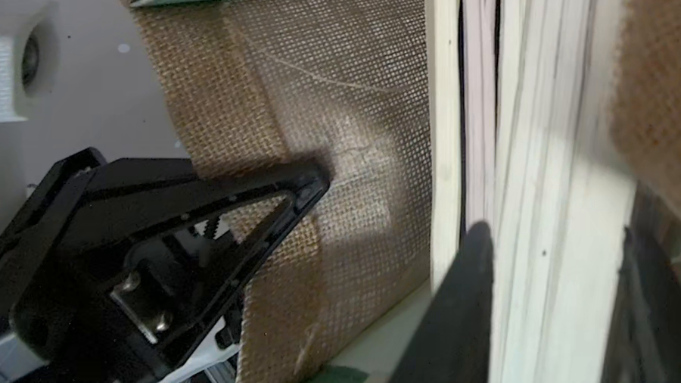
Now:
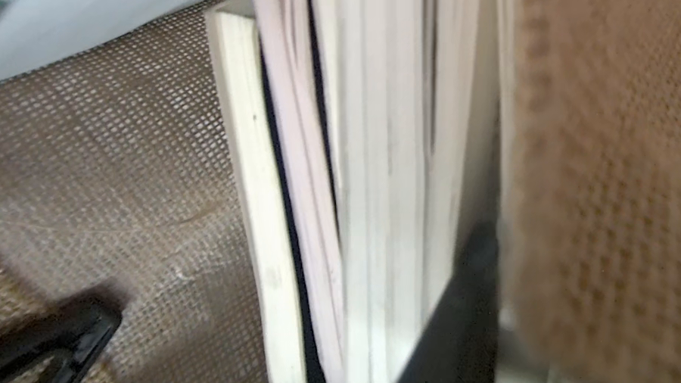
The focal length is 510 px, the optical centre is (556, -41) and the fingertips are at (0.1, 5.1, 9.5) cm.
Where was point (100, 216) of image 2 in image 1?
[326, 91]
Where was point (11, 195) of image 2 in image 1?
[279, 56]
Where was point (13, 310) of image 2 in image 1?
[267, 148]
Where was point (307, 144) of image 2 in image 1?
[483, 67]
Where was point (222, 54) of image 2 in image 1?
out of view
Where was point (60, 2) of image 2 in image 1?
out of view
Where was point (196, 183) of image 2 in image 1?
[383, 91]
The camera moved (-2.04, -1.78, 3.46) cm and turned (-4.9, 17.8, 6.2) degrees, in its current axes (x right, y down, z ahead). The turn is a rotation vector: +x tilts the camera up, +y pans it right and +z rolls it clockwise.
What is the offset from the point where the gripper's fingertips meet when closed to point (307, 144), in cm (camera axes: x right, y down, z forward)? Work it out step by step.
Match in image 1: (483, 67)
Lens distortion: small
Corrected for the turn = (483, 67) rotated by (4.9, -17.8, -6.2) degrees = (322, 47)
Disparity in y = 47 - 144 = -97 px
Pixels from centre = 47 - (-41) = 88 px
Depth = (focal length * move down - pixels from centre * move ahead) / disparity = (510 * (-1.78) - 88 * 3.46) / (-97) = (-907.8 - 304.48) / (-97) = -1212.28 / (-97) = 12.5 cm
Right of the camera: about -6.1 cm
Down from the camera: about 4.2 cm
From the fingertips = (right, down, depth) - fingertips = (-6.1, 4.2, 12.5) - (0.1, 5.1, 9.5) = (-6.2, -0.9, 3.0) cm
Would the fingertips close on that exact spot? no
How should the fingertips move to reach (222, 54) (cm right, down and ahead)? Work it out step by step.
Match in image 1: out of view, so can't triangulate
Depth by eye: about 12.7 cm
Right of the camera: about -8.3 cm
Down from the camera: about 2.2 cm
From the fingertips = (right, down, depth) - fingertips = (-8.3, 2.2, 12.7) - (0.1, 5.1, 9.5) = (-8.4, -2.9, 3.2) cm
Would the fingertips close on that exact spot? no
